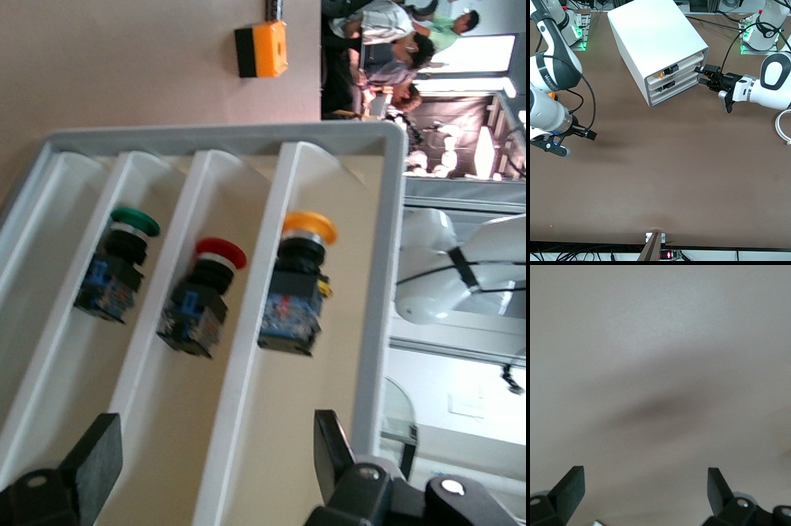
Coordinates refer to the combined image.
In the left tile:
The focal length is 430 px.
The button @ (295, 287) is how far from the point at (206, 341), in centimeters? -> 7.1 centimeters
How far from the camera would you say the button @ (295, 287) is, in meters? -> 0.238 meters
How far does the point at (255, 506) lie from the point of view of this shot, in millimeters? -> 209 millimeters
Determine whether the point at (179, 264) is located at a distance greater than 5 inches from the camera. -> Yes
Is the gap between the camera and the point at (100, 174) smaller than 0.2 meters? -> No
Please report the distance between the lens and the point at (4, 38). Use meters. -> 0.305 meters
